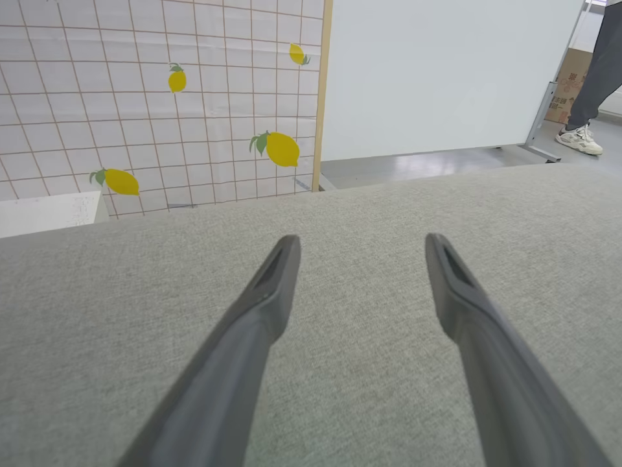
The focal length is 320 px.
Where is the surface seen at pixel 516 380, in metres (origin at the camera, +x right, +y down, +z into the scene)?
(0.040, 0.029, 0.058)

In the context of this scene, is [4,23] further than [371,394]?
Yes

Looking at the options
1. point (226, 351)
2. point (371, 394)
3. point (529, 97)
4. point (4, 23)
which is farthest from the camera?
point (529, 97)

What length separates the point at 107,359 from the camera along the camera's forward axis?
140mm

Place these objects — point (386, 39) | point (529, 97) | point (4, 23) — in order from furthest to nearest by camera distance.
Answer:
1. point (529, 97)
2. point (386, 39)
3. point (4, 23)

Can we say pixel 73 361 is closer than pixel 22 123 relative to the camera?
Yes

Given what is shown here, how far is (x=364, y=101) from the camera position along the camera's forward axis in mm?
934

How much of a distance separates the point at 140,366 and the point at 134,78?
0.602m

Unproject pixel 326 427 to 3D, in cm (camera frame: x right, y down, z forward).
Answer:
(0.6, 7.1, 11.8)

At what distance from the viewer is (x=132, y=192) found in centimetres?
69.6

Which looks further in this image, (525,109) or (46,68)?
(525,109)

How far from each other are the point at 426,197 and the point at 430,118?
907 mm

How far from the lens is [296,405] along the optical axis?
125 mm

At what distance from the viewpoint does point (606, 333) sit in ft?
0.515

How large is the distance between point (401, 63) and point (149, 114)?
69.7 centimetres

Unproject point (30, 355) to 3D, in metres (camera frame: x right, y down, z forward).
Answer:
(-0.115, 0.050, 0.141)

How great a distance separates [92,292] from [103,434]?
0.261 feet

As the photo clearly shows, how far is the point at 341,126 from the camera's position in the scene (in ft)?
3.140

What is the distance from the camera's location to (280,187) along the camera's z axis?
0.813 m

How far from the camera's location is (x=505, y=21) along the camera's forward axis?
0.940m

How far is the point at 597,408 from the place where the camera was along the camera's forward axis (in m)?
0.123

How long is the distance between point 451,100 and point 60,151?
1087 mm

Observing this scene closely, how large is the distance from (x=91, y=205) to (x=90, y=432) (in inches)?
24.38
